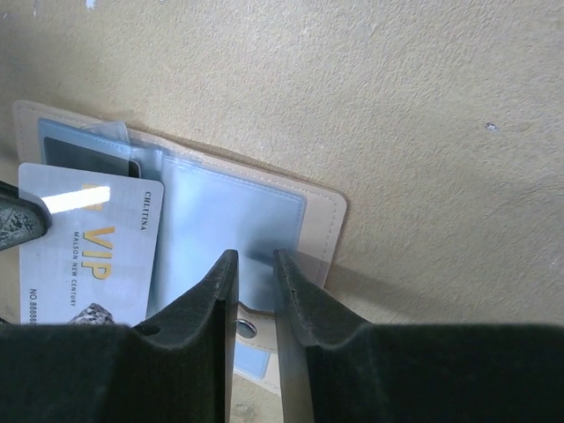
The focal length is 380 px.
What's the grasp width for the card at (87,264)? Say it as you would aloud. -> five centimetres
